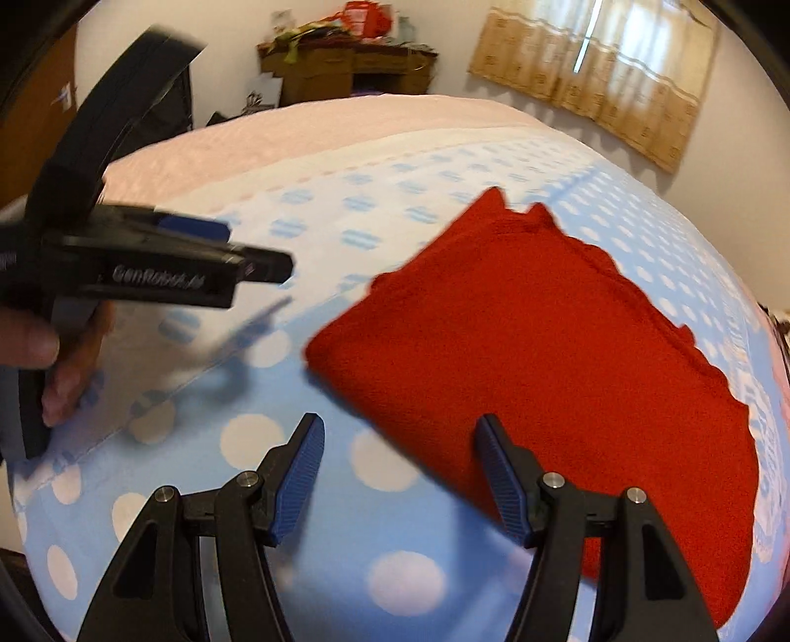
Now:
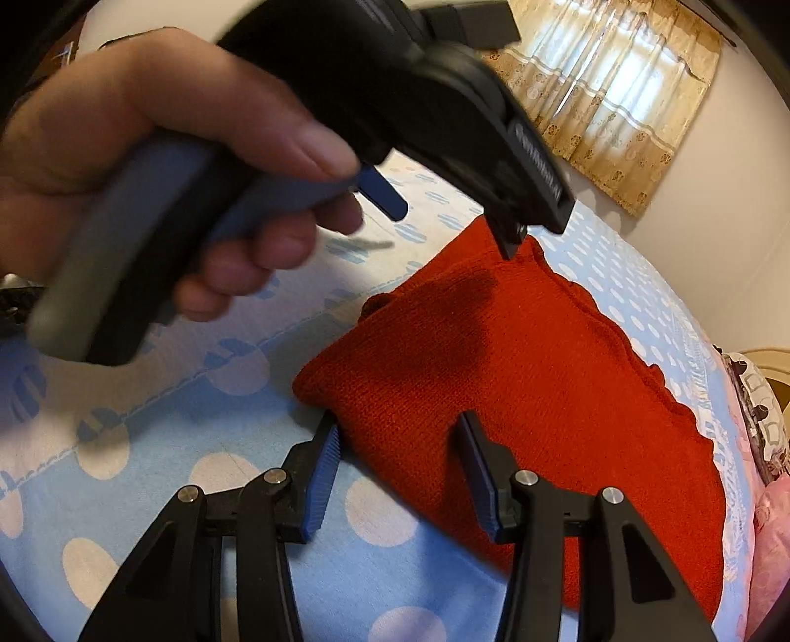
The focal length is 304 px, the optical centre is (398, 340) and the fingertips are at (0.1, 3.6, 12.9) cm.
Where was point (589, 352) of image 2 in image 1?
[610, 318]
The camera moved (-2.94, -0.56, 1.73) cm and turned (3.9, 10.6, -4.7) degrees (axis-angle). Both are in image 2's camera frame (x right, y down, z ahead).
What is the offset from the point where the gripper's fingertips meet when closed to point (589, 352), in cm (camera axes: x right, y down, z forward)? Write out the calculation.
Same point in image 1: (610, 318)
Lens distortion: significant, but it mostly cancels in the depth
Corrected for the turn = (610, 318) rotated by (-3.9, -10.6, 4.7) degrees = (535, 353)
Shift in x = 535 − 589 = -54 px
Pixels from centre = 535 − 398 = 137 px
Depth = (focal length × move right − pixels from centre × move ahead) / shift = (304 × (-2.94) − 137 × 1.73) / (-54) = (-893.76 − 237.01) / (-54) = -1130.77 / (-54) = 20.9 cm
Right of the camera ≈ 15.4 cm
Down from the camera ≈ 1.0 cm
From the fingertips = (right, down, depth) − fingertips = (15.4, 1.0, 20.9) − (0.1, 3.6, 12.9) = (15.3, -2.6, 8.0) cm
Between the fingers? no
